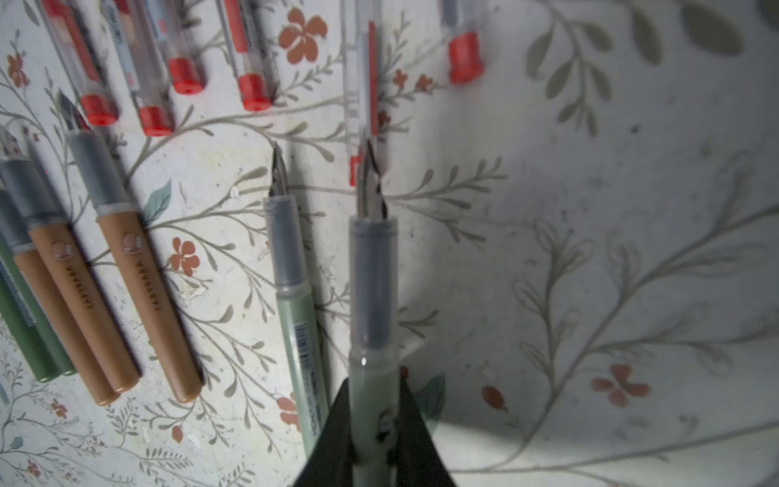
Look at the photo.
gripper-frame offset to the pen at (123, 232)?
left by 0.100 meters, up by 0.042 meters and forward by 0.033 meters
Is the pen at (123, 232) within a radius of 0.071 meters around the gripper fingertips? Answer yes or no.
no
